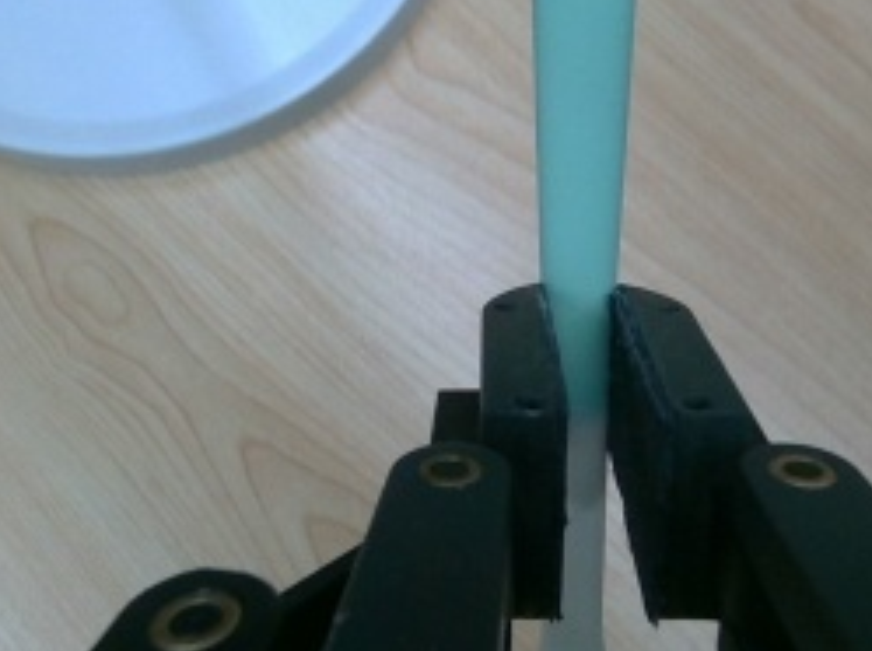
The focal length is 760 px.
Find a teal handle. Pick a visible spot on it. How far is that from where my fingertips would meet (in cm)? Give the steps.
Where the fingertips would meet: pixel (573, 344), depth ≈ 11.2 cm
Teal handle: pixel (579, 134), depth ≈ 8.7 cm
Ahead = object depth − fingertip depth = 8.7 − 11.2 = -2.5 cm
Right of the fingertips ≈ -0.1 cm
Down from the fingertips ≈ -2.5 cm
Total distance = √(ahead² + right² + down²) = √((-2.5)² + (-0.1)² + (-2.5)²) = 3.5 cm
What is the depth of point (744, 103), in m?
0.241
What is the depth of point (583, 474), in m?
0.105
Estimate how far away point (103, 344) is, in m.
0.218
